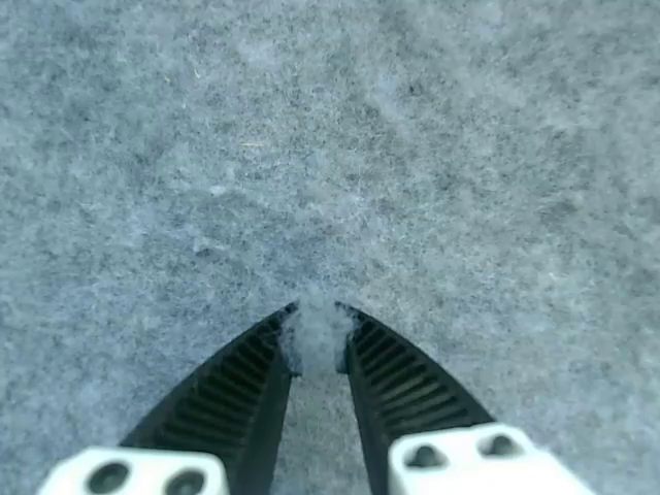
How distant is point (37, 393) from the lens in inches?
5.39

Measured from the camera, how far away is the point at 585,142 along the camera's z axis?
12.8 centimetres

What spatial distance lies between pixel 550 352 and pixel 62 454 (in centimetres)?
14.1

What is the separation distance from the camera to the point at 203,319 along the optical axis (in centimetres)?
13.4

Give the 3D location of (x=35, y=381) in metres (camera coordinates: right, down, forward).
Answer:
(-0.086, 0.039, 0.137)

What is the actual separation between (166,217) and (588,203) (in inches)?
4.64

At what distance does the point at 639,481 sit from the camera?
12.4 centimetres

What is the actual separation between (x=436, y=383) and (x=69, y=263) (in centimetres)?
10.9

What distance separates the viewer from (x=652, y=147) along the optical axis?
4.98 inches

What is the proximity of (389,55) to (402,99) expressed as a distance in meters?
0.013

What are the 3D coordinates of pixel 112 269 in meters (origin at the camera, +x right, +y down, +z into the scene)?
(-0.063, 0.007, 0.136)

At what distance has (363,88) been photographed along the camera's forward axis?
0.132 m

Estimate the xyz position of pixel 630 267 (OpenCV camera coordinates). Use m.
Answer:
(0.081, 0.006, 0.126)

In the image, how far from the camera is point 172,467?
0.069 meters

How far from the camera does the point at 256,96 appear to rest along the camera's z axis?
134 millimetres

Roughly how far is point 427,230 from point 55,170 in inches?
4.34

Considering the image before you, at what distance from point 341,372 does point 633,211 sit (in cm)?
9.0

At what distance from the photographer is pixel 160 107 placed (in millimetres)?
136
